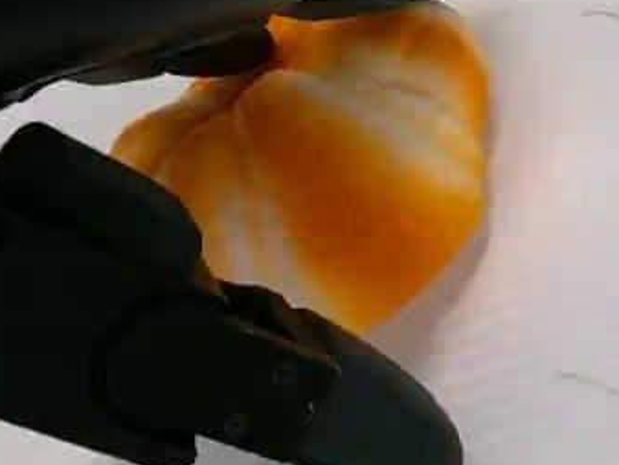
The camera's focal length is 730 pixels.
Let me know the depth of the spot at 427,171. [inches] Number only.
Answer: 6.7
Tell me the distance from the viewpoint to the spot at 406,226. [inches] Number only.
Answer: 6.6
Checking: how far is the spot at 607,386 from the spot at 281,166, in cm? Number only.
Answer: 8.8
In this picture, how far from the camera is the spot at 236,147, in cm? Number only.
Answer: 16.7
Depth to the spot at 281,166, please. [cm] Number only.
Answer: 16.5
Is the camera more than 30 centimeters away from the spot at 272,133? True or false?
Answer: False.
